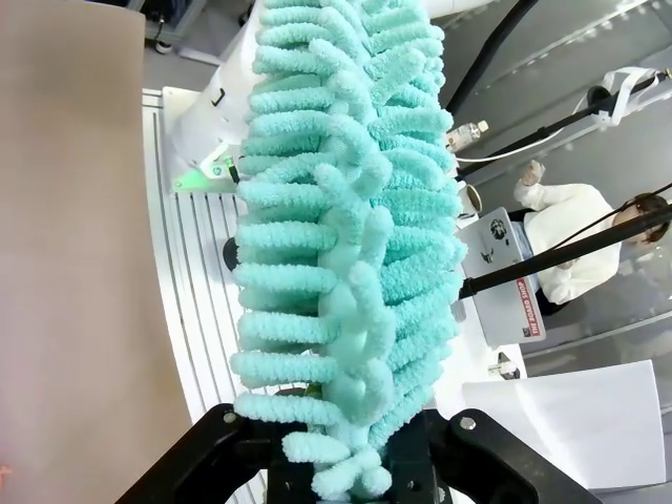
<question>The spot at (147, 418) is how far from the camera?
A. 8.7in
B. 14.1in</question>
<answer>B.</answer>
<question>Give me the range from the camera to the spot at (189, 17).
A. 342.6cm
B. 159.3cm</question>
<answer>B.</answer>
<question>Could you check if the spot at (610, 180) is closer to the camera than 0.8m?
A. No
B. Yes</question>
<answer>A.</answer>
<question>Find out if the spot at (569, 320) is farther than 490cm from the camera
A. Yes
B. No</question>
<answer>B.</answer>
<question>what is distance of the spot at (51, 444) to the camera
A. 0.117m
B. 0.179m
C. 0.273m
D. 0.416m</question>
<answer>C.</answer>
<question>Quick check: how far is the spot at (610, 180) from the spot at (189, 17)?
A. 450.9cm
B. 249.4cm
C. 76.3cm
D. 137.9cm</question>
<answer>B.</answer>
